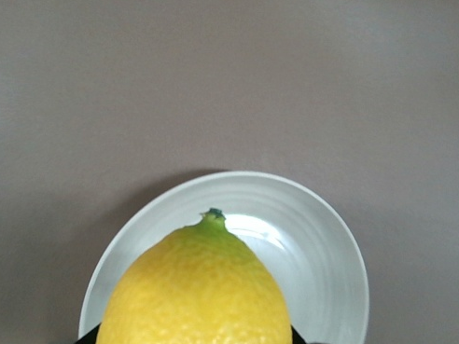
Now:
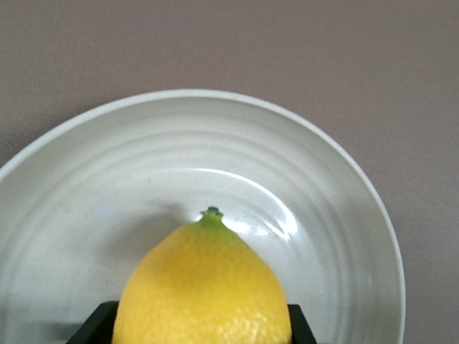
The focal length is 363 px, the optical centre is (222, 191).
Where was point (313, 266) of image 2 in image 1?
[306, 275]
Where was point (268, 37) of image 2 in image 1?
[276, 123]
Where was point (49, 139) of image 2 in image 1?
[151, 207]
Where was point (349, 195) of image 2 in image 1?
[329, 229]
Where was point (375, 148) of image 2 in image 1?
[351, 193]
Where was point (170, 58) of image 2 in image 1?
[212, 143]
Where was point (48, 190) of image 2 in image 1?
[145, 233]
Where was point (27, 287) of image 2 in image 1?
hidden
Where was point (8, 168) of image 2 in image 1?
[129, 224]
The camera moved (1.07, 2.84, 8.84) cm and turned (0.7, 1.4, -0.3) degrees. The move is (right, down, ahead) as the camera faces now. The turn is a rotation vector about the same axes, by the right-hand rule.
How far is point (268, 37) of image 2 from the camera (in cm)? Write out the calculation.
Same point in image 1: (276, 123)
Lens distortion: small
With the camera's turn undone = (276, 123) rotated by (-0.7, -1.4, 0.3) degrees = (267, 128)
Disparity in y = 128 - 37 = 91 px
Pixels from centre = 128 - 191 = -63 px
Depth = (focal length * move down - pixels from centre * move ahead) / disparity = (363 * 2.84 - (-63) * 8.84) / 91 = (1030.92 - (-556.92)) / 91 = 1587.84 / 91 = 17.4 cm
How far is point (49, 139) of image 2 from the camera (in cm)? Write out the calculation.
Same point in image 1: (151, 207)
Lens distortion: small
With the camera's turn undone = (151, 207) rotated by (-0.7, -1.4, 0.3) degrees = (142, 211)
Disparity in x = 142 - 49 = 93 px
Pixels from centre = 142 - 222 = -80 px
Depth = (focal length * move right - pixels from centre * move ahead) / disparity = (363 * 1.07 - (-80) * 8.84) / 93 = (388.41 - (-707.2)) / 93 = 1095.61 / 93 = 11.8 cm
